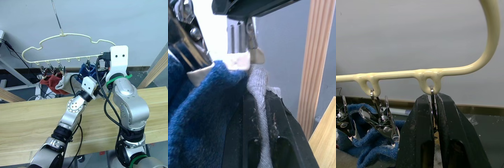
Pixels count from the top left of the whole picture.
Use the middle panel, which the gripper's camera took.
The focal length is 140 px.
Prompt: How far off is the light grey knit ankle sock at (259, 91) from whoever took this picture (cm)? Round it. Answer in a sentence.
Response: It's roughly 8 cm from the lens.

Prompt: Find the distance between point (312, 144) and the camera. Report lengths in cm. Round it. Tell me briefly.
Response: 27 cm.

Prompt: Determine whether point (333, 133) or point (265, 79) is closer to the camera. Answer in a sentence.
Response: That would be point (265, 79).

Prompt: Which is nearer to us in this shot, point (215, 122) or point (334, 117)? Answer in a sentence.
Response: It's point (215, 122).

Prompt: depth of point (261, 151)
Report lengths in cm. Round it. Answer in a sentence.
Response: The depth is 6 cm.

Prompt: What's the range from the camera to point (274, 135) (cm)? Round it. Tell me briefly.
Response: Depth: 6 cm.

Prompt: Between the light grey knit ankle sock at (259, 91) and point (215, 122), what's the distance (cm)? Round it. Tell me briefly.
Response: roughly 3 cm

